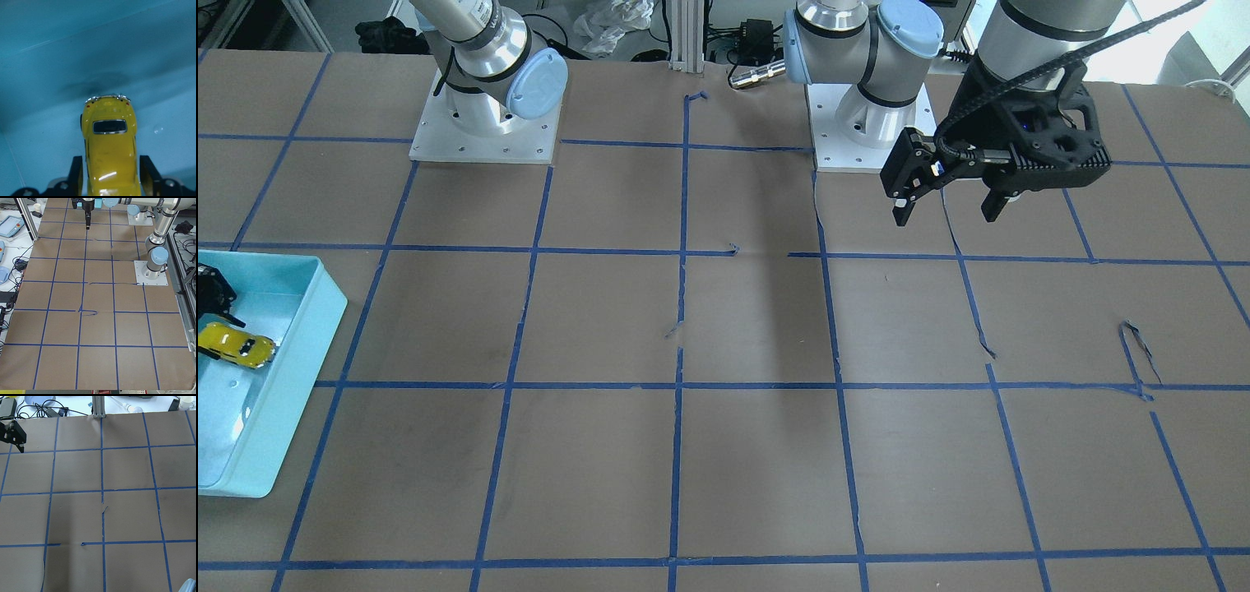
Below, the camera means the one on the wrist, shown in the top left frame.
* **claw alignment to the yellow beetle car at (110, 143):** left 2 millimetres, up 28 millimetres
